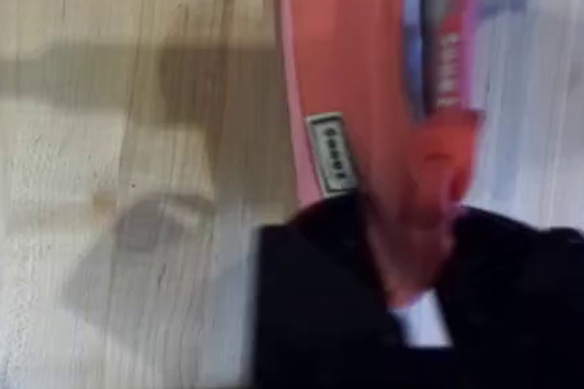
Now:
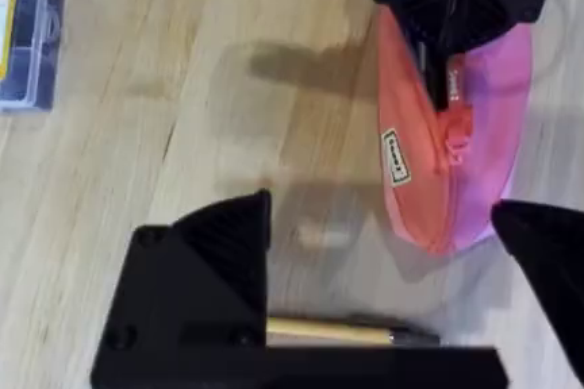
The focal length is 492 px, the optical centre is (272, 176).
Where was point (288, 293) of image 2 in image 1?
[165, 369]
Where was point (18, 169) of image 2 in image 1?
out of view
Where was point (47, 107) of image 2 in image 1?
out of view
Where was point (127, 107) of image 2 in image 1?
out of view
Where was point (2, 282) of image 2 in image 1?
out of view
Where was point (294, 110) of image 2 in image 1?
[132, 76]
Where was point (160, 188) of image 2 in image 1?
out of view
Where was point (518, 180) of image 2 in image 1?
hidden
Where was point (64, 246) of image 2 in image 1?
out of view
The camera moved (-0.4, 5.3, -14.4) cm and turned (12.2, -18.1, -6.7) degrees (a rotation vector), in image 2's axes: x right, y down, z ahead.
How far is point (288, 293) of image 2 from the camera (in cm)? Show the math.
In image 1: (165, 369)
Lens distortion: small
With the camera's turn undone = (165, 369) rotated by (-12.2, 18.1, 6.7) degrees = (289, 490)
Parallax in y = 490 - 293 = 197 px
Pixels from centre = 490 - 176 = 314 px
Depth = (focal length × move down - pixels from centre × move ahead) / parallax = (492 × 5.3 - 314 × (-14.4)) / 197 = (2607.6 - (-4521.6)) / 197 = 7129.2 / 197 = 36.2 cm
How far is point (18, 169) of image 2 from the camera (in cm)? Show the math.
In image 1: out of view, so can't triangulate
Depth ≈ 40.6 cm
